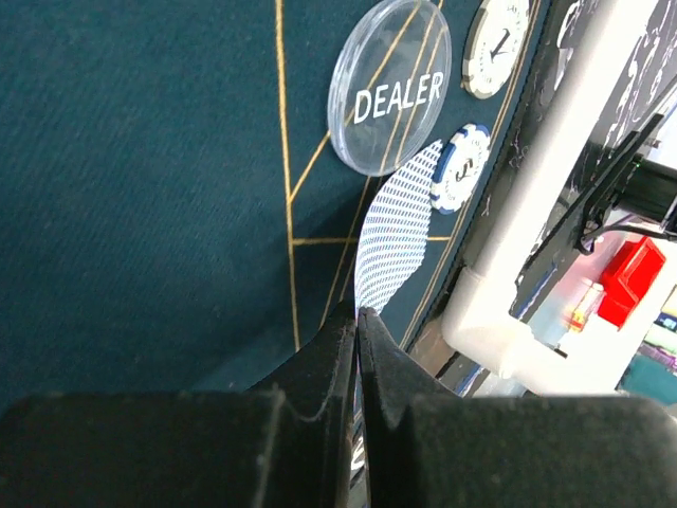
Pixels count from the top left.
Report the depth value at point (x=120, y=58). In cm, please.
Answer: 8.0 cm
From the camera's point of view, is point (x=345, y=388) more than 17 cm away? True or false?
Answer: false
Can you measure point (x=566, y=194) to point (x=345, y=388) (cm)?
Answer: 36.0 cm
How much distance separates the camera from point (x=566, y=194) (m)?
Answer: 0.376 m
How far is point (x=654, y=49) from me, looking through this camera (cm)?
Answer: 37.3 cm
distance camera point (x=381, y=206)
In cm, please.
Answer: 15.5 cm
